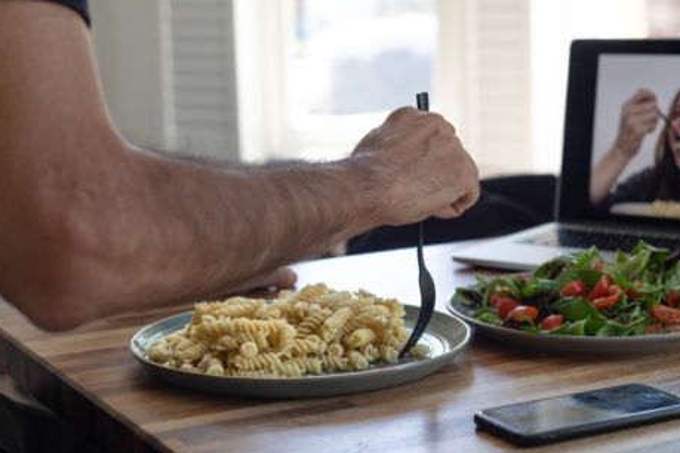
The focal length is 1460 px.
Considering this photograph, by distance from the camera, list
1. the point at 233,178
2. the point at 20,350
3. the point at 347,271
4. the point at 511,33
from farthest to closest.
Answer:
the point at 511,33
the point at 347,271
the point at 20,350
the point at 233,178

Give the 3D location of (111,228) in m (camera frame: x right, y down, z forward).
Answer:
(-0.17, 0.00, 1.08)

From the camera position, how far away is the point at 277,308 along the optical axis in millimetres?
1456

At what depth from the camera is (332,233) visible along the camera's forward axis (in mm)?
1260

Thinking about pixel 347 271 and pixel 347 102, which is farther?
pixel 347 102

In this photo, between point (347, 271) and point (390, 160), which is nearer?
point (390, 160)

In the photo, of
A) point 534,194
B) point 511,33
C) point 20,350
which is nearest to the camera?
point 20,350

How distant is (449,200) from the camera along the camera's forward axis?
4.51 feet

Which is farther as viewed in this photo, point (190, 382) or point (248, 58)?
point (248, 58)

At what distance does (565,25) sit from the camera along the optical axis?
3.52 metres

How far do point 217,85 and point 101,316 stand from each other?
9.47 feet

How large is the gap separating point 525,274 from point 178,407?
49cm

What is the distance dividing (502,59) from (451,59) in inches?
7.1

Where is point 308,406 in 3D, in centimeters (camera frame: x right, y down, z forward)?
(-3, 16, 130)

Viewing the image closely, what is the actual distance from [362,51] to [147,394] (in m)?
2.80

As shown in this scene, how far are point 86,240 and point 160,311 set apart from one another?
2.16 ft

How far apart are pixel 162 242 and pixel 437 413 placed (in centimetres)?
31

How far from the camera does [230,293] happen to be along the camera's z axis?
1.76m

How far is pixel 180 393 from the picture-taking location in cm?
136

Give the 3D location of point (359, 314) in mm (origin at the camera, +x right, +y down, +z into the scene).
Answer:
(19, 86, 1420)

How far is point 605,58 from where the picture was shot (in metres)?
2.11

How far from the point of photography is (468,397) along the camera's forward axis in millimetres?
1325

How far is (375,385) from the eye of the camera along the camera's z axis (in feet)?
4.37
